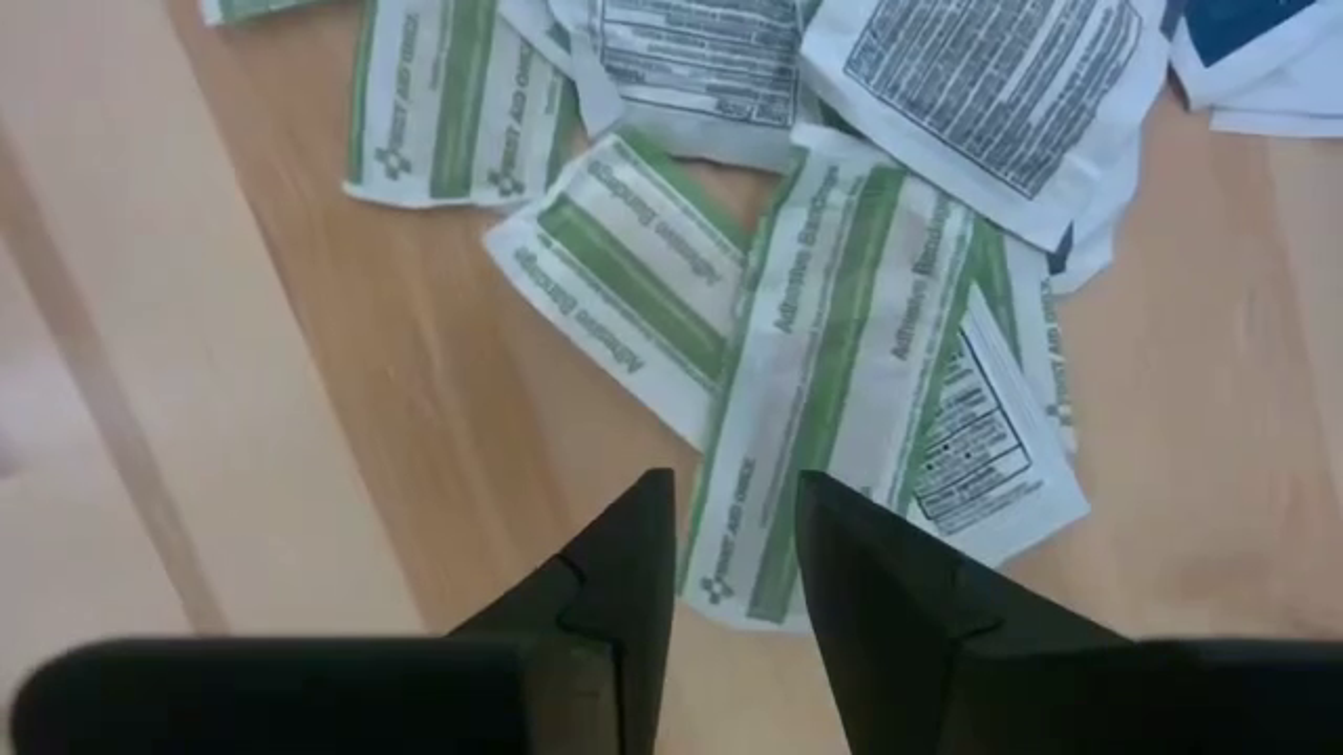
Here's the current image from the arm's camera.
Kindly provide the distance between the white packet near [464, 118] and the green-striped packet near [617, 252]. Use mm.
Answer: 35 mm
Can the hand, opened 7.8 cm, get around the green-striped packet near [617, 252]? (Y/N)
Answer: Y
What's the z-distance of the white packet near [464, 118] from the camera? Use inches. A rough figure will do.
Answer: 5 in
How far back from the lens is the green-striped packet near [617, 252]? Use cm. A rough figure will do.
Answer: 12 cm
